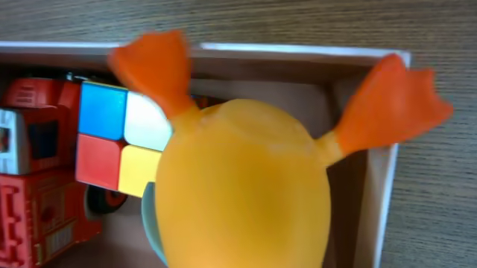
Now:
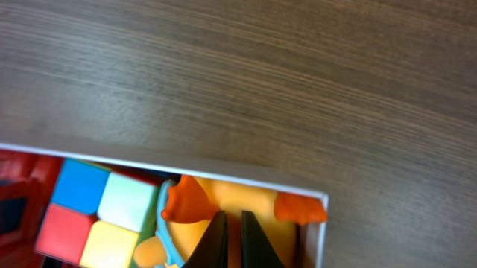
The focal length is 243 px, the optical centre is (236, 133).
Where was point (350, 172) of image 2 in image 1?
[438, 33]
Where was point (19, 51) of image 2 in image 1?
[34, 18]
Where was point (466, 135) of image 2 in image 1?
out of view
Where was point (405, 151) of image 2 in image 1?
out of view
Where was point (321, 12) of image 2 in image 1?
out of view
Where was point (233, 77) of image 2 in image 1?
out of view
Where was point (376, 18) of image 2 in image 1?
out of view
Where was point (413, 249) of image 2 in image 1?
out of view
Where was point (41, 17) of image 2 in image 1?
out of view
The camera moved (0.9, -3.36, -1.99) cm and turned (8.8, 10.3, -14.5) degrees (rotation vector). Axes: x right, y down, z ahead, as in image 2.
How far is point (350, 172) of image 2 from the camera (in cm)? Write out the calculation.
Same point in image 1: (438, 33)
Lens distortion: small
With the camera's turn undone = (438, 33) rotated by (-8.8, -10.3, 14.5) degrees = (379, 123)
Parallax in y = 123 − 172 = -49 px
Pixels from centre = 123 − 133 = -10 px
Depth = (focal length × move down − pixels from centre × move ahead) / parallax = (243 × (-3.36) − (-10) × (-1.99)) / (-49) = (-816.48 − 19.9) / (-49) = -836.38 / (-49) = 17.1 cm
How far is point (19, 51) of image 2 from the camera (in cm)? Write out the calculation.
Same point in image 1: (34, 18)
Lens distortion: small
With the camera's turn undone = (34, 18) rotated by (-8.8, -10.3, 14.5) degrees = (6, -10)
Parallax in y = -10 − 51 = -61 px
Pixels from centre = -10 − 133 = -143 px
Depth = (focal length × move down − pixels from centre × move ahead) / parallax = (243 × (-3.36) − (-143) × (-1.99)) / (-61) = (-816.48 − 284.57) / (-61) = -1101.05 / (-61) = 18.1 cm
